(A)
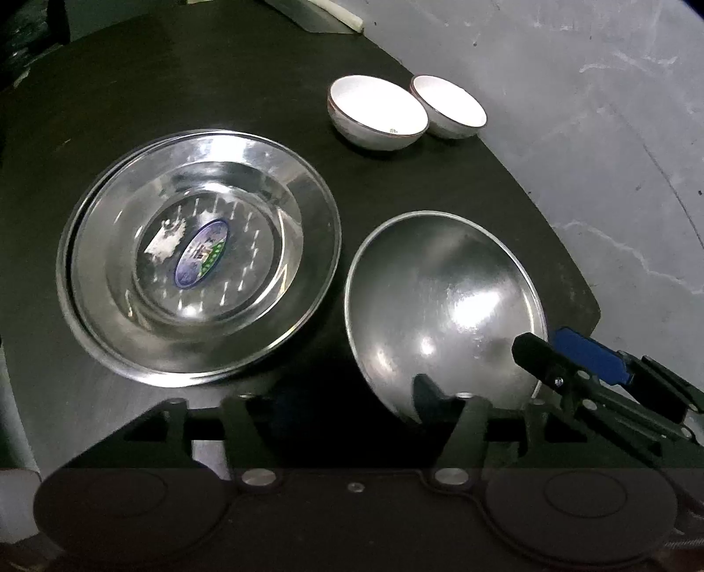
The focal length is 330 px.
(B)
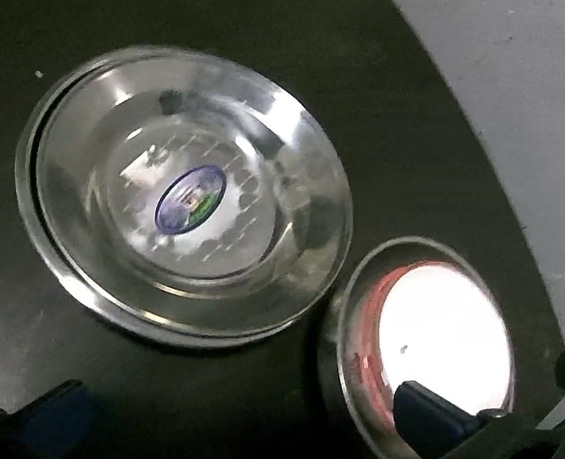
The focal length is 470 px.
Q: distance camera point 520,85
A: About 38.6 cm
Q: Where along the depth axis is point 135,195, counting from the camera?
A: About 22.0 cm
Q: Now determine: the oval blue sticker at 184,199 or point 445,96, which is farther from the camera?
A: Point 445,96
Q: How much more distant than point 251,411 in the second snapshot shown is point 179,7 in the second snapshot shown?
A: About 10.0 cm
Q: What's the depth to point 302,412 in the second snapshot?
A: About 22.0 cm
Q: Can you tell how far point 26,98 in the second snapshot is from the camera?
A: About 22.2 cm
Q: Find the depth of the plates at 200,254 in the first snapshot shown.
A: About 17.6 cm
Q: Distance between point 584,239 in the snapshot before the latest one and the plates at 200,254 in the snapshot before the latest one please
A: About 34.9 cm
